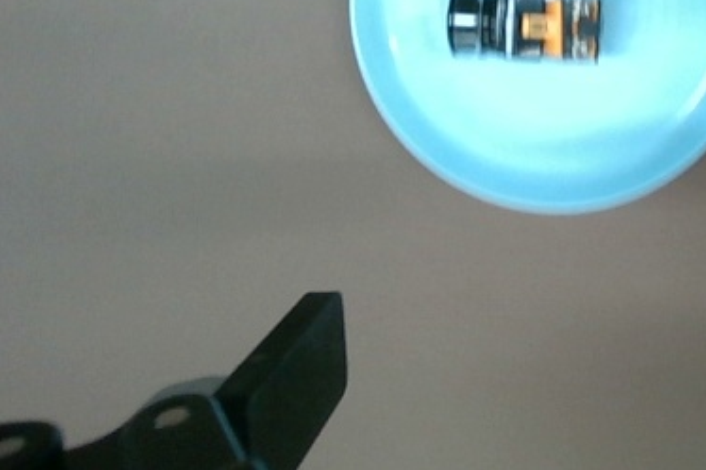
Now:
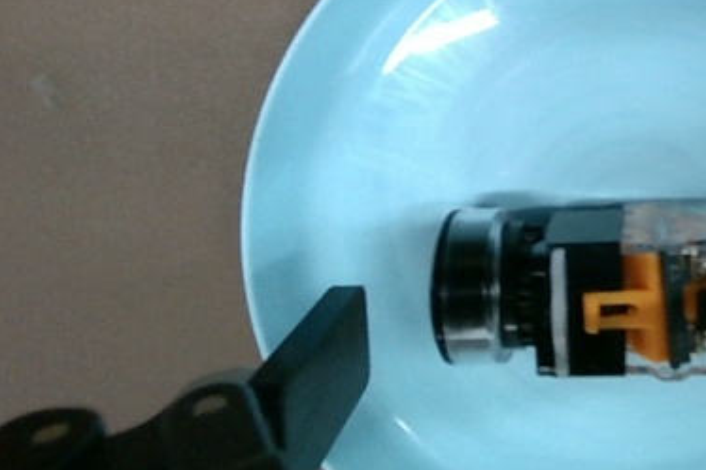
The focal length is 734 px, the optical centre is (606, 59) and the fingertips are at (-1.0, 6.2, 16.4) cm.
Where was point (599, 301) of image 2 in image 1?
[530, 20]
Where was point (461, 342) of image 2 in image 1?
[462, 44]
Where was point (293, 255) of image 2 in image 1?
out of view
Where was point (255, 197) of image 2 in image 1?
out of view
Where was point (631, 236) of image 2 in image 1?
out of view
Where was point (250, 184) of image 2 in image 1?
out of view
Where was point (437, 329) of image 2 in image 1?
[449, 35]
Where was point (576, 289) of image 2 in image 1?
[520, 14]
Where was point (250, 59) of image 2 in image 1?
out of view
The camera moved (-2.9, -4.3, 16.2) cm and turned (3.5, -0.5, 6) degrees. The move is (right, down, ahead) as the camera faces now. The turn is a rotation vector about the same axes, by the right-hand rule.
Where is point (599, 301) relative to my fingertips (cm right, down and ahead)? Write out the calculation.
Match in image 1: (530, 20)
Lens distortion: small
Corrected for the turn = (530, 20) rotated by (-3.5, 0.5, -6) degrees = (535, 73)
Shift in y = 73 - 301 = -228 px
Pixels from centre = 73 - 59 = 14 px
Depth = (focal length * move down - pixels from centre * move ahead) / shift = (734 * (-4.3) - 14 * 16.2) / (-228) = (-3156.2 - 226.8) / (-228) = -3383 / (-228) = 14.8 cm
Right of the camera = (x - centre x) * depth / focal length = (599 - 606) * 14.8 / 734 = -0.1 cm
Down from the camera = (y - centre y) * depth / focal length = (301 - 59) * 14.8 / 734 = 4.9 cm
From the fingertips = (right, down, depth) - fingertips = (-0.1, 4.9, 14.8) - (-1.0, 6.2, 16.4) = (0.9, -1.3, -1.6) cm
Is that point where the fingertips would close? maybe
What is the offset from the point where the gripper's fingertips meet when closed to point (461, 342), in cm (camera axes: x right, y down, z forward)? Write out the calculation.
Match in image 1: (462, 44)
Lens distortion: small
Corrected for the turn = (462, 44) rotated by (-3.5, 0.5, -6) degrees = (470, 104)
Shift in y = 104 - 342 = -238 px
Pixels from centre = 104 - 59 = 45 px
Depth = (focal length * move down - pixels from centre * move ahead) / shift = (734 * (-4.3) - 45 * 16.2) / (-238) = (-3156.2 - 729) / (-238) = -3885.2 / (-238) = 16.3 cm
Right of the camera = (x - centre x) * depth / focal length = (461 - 606) * 16.3 / 734 = -3.2 cm
Down from the camera = (y - centre y) * depth / focal length = (342 - 59) * 16.3 / 734 = 6.3 cm
From the fingertips = (right, down, depth) - fingertips = (-3.2, 6.3, 16.3) - (-1.0, 6.2, 16.4) = (-2.2, 0.1, -0.1) cm
Is that point where the fingertips would close? maybe
